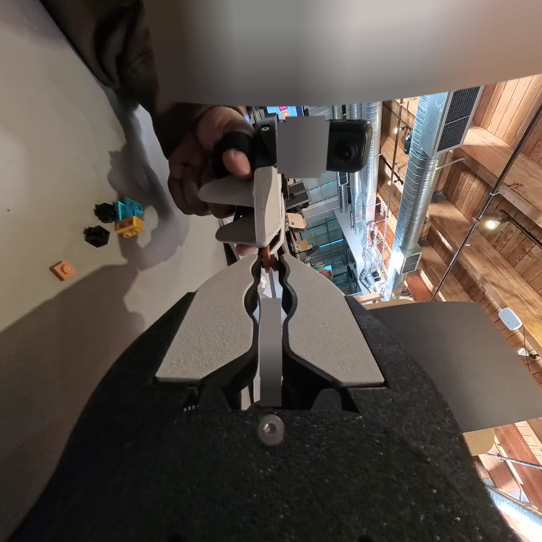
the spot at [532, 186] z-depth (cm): 224.4
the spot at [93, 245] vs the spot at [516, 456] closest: spot at [93, 245]
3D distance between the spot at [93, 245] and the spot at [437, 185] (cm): 482.4
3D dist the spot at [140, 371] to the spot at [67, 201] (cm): 12.9
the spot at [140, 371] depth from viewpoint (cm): 6.5
